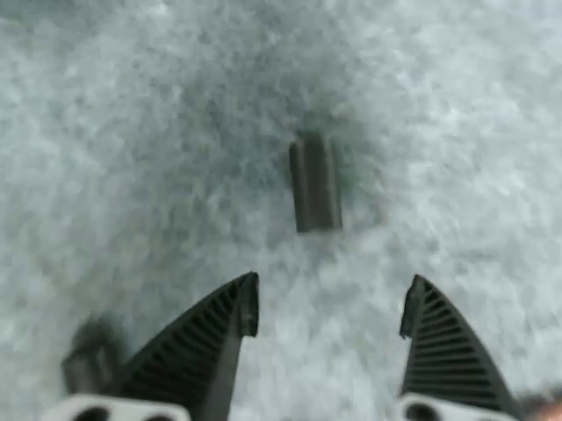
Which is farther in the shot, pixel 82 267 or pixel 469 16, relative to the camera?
pixel 469 16

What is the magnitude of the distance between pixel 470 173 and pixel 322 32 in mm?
84

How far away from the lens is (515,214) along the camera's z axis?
166 millimetres

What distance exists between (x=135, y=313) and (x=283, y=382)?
0.204ft

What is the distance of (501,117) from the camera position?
0.168m

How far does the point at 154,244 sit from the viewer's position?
0.496 ft

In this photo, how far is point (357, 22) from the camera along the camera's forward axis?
0.536 feet

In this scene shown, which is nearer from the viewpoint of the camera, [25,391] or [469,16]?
[25,391]

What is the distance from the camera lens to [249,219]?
155mm

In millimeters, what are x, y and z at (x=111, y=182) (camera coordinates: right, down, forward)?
(-68, -11, 151)

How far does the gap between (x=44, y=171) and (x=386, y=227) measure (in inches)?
5.25

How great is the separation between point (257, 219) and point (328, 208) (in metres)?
0.029

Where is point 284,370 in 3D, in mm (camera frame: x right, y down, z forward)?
(-3, 62, 154)

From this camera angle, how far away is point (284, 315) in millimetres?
155

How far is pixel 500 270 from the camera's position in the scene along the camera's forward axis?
0.539 ft

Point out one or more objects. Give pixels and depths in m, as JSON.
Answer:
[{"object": "dark sleeve", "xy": [315, 183], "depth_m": 0.147}]

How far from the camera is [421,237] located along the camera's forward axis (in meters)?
0.162
